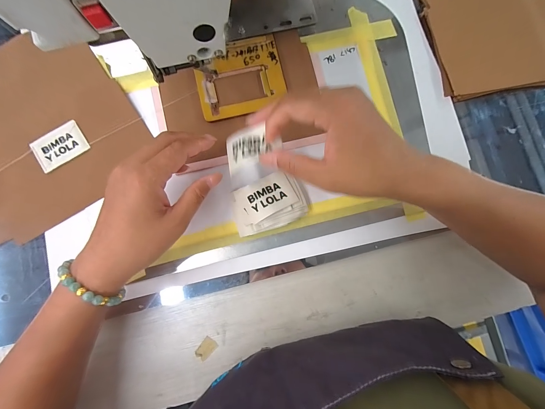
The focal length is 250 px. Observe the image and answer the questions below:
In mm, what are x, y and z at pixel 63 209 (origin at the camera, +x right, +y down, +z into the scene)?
(-248, 6, 294)

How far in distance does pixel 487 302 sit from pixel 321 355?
240mm

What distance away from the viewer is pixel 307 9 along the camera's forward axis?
0.304 meters

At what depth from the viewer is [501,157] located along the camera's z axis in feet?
0.999

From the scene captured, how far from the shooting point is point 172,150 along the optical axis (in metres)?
0.212

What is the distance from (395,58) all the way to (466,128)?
0.126 metres

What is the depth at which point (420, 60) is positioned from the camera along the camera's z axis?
31.7 centimetres

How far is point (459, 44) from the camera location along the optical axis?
0.340m

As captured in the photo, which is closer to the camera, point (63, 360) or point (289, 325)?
point (63, 360)

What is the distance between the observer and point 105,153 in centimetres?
29.3

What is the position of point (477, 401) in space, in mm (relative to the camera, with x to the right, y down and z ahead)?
(129, 124, 156)

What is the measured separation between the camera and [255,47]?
30.8 centimetres

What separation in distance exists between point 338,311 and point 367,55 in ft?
1.059

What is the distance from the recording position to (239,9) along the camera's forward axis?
0.298m

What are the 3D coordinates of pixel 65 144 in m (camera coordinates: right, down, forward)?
(-0.243, -0.071, 0.291)

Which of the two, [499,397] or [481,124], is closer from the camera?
[499,397]

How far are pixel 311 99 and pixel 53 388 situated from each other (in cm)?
31.8

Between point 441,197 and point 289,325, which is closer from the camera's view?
point 441,197

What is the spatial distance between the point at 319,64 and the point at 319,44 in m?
0.027

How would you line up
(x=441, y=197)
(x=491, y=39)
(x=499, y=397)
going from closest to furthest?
(x=499, y=397)
(x=441, y=197)
(x=491, y=39)

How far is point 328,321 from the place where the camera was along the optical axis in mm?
297

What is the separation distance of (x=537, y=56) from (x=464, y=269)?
0.977 ft

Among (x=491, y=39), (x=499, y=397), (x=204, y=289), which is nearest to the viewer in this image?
(x=499, y=397)
